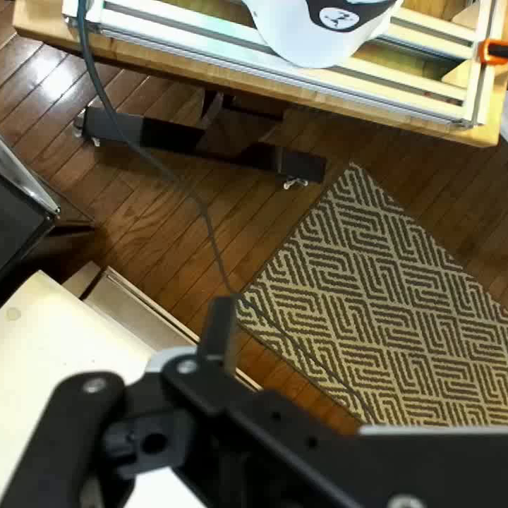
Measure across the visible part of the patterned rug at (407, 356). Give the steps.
Physical size ≈ 58.0 cm
Edge pixels: (353, 416), (478, 281)
Size in the image = √((478 − 353)² + (416 − 281)²) = 184 px
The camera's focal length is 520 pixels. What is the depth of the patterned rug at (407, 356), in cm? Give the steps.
Distance = focal length × physical size / size in the image = 520 × 58.0 / 184 = 163.9 cm
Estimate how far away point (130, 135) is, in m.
1.29
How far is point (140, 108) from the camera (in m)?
1.37
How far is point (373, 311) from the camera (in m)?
1.56
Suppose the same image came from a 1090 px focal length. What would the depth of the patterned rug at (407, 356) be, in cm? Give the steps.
Distance = focal length × physical size / size in the image = 1090 × 58.0 / 184 = 343.6 cm
